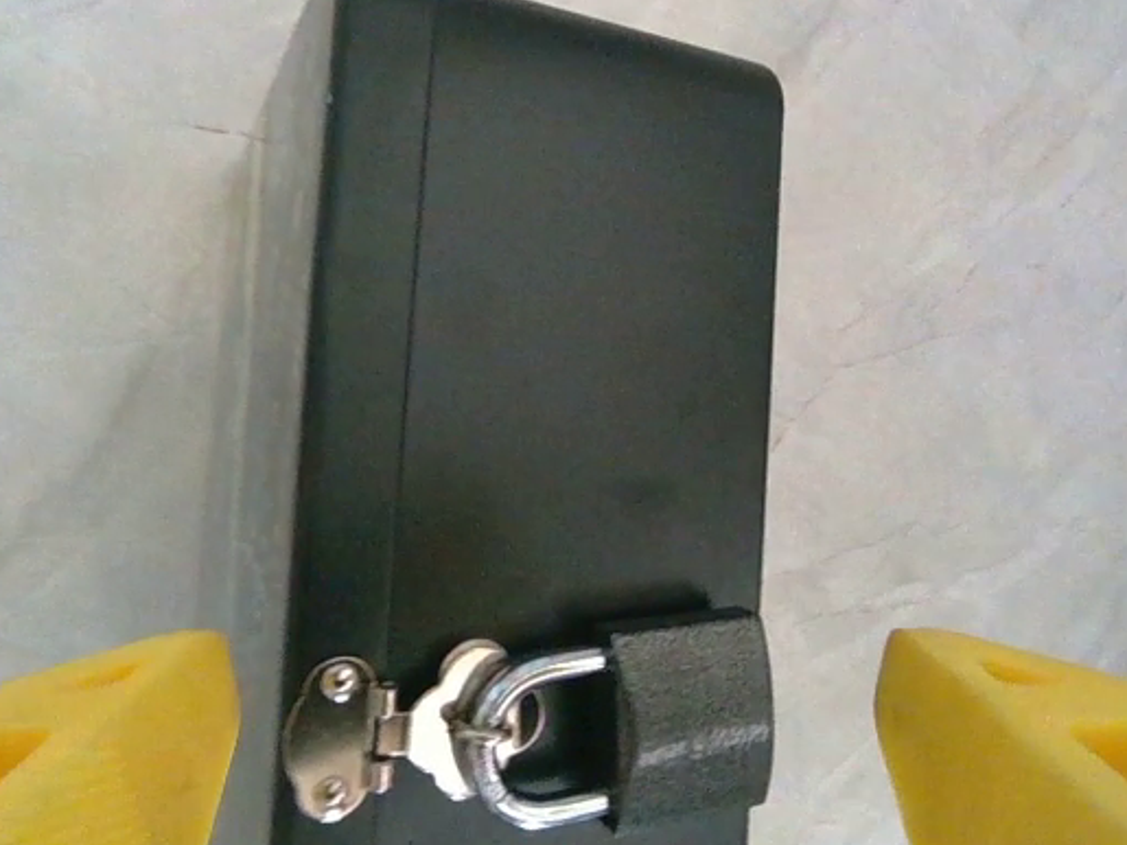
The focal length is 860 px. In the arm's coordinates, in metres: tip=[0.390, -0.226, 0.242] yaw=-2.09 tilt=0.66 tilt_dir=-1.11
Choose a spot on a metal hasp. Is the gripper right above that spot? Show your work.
Metal hasp: at (344, 741)
Going straight down, the gripper lands at: (447, 602)
Error right in the image ≈ -0.016 m
Error up in the image ≈ -0.018 m
Image right, in the arm's axes = (cos(yaw), sin(yaw)) = (cos(-2.09), sin(-2.09)) = (-0.496, -0.868)
Image up, in the arm's axes = (-sin(yaw), cos(yaw)) = (0.868, -0.496)
Move = error right × image right + error up × image up = -0.016 × (-0.496, -0.868) + (-0.018) × (0.868, -0.496) = (-0.008, 0.023) m
Goal = tip + move = (0.390, -0.226) + (-0.008, 0.023) = (0.382, -0.203) m
Distance to move = √((-0.008)² + 0.023²) = 0.024 m
Lined up (within 0.02 m)? 0.024 ≥ 0.02, so no
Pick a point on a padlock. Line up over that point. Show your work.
Padlock: at (686, 721)
Going straight down, the gripper lands at: (447, 602)
Error right in the image ≈ 0.034 m
Error up in the image ≈ -0.020 m
Image right, in the arm's axes = (cos(yaw), sin(yaw)) = (cos(-2.09), sin(-2.09)) = (-0.496, -0.868)
Image up, in the arm's axes = (-sin(yaw), cos(yaw)) = (0.868, -0.496)
Move = error right × image right + error up × image up = 0.034 × (-0.496, -0.868) + (-0.020) × (0.868, -0.496) = (-0.034, -0.020) m
Goal = tip + move = (0.390, -0.226) + (-0.034, -0.020) = (0.356, -0.246) m
Distance to move = √((-0.034)² + (-0.020)²) = 0.039 m
Lined up already (within 0.02 m)? 0.039 ≥ 0.02, so no
